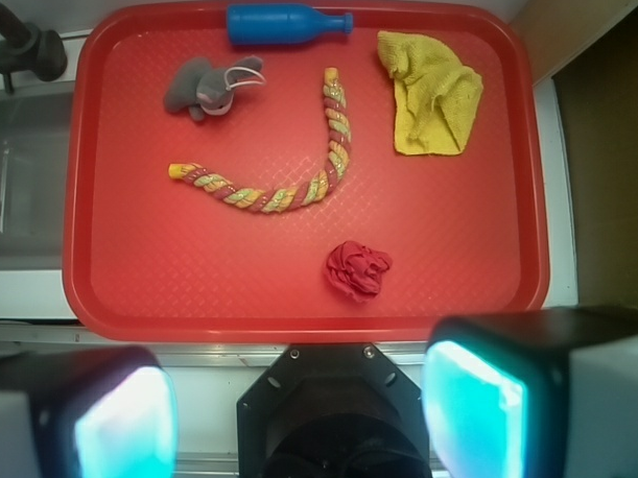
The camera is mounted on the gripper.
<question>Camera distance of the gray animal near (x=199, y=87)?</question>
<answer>about 10 inches</answer>
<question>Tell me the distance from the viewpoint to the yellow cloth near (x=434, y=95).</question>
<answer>about 11 inches</answer>
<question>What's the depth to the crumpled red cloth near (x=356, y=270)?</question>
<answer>about 10 inches</answer>
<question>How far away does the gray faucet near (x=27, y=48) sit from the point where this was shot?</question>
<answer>about 11 inches</answer>
